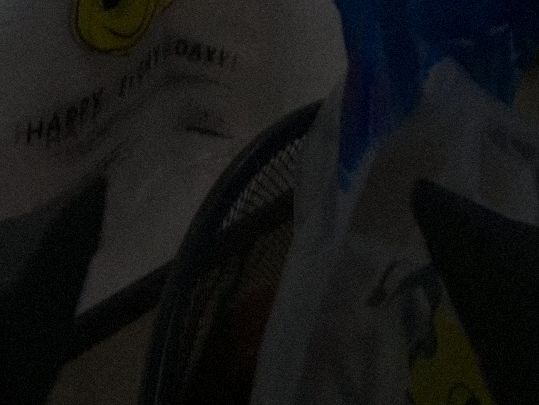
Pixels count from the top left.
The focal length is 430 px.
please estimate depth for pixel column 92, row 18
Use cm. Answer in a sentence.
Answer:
It's about 32.0 cm away.
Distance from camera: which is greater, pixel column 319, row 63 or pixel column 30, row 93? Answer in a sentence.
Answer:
It would be pixel column 319, row 63.
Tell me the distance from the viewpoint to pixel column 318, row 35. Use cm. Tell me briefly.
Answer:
Somewhere near 54.7 cm.
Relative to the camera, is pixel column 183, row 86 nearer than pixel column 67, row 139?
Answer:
no
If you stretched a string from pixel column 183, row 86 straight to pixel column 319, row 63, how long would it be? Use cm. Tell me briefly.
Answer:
20.9 cm
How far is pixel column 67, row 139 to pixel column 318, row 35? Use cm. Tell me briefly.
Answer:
About 32.9 cm.
